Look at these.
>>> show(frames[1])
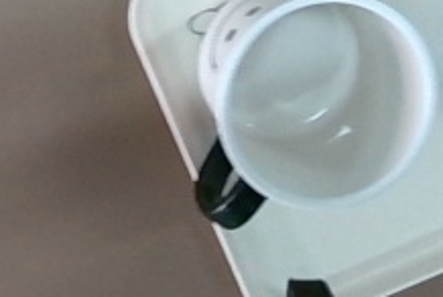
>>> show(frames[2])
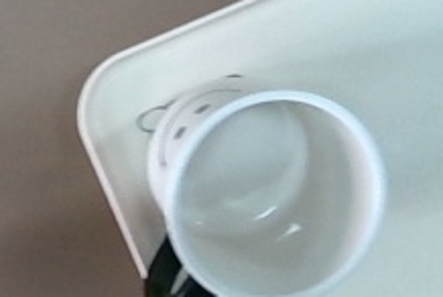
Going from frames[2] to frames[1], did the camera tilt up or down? down
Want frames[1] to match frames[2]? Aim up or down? up
